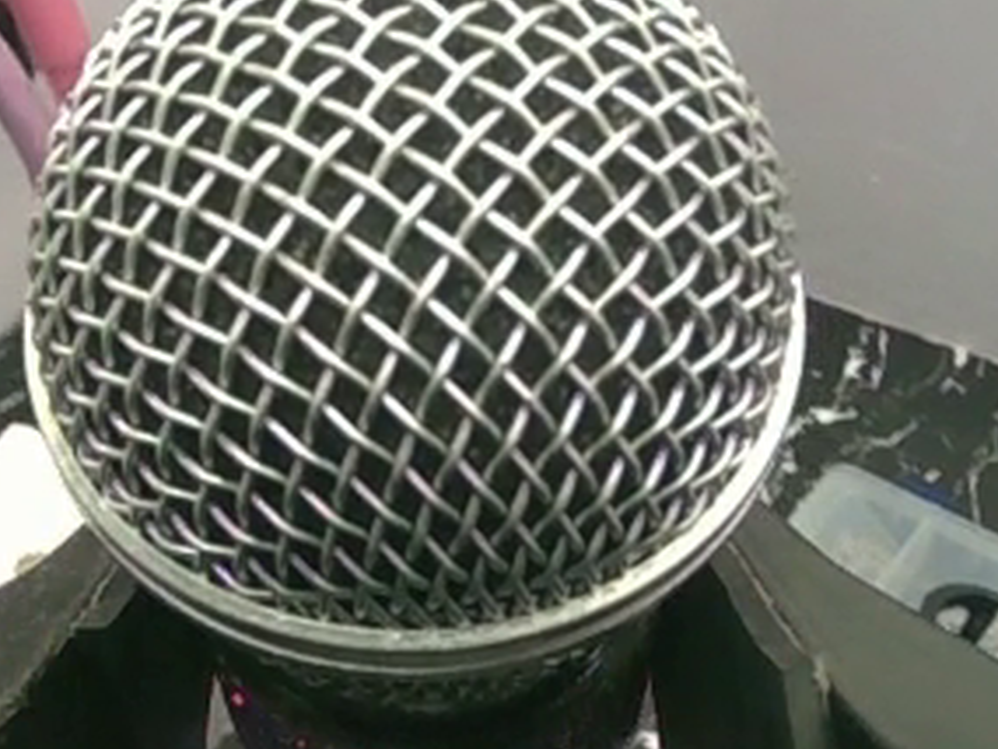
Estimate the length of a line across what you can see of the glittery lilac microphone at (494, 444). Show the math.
Real size ≈ 4.3 cm
Edges: (178, 611), (798, 284)
Apparent size = √((798 - 178)² + (611 - 284)²) = 701 px
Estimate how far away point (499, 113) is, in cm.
8.3
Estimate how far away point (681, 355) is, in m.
0.087
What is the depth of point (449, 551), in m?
0.086
